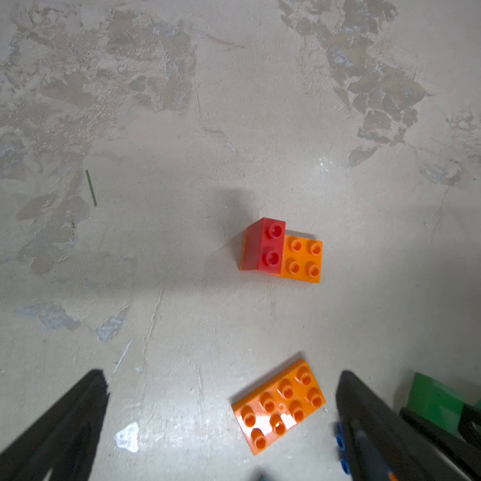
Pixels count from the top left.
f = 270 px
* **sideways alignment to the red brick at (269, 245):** right by 3.0 cm
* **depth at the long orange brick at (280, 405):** 19.1 cm
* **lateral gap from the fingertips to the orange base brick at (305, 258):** right by 6.3 cm
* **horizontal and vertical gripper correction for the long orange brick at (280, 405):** right by 4.1 cm, down by 10.1 cm
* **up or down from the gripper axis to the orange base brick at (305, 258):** down
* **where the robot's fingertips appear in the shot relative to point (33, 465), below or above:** above
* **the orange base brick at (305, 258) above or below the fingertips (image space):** above
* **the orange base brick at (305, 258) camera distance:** 20.6 cm
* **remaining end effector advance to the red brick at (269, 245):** 9.0 cm
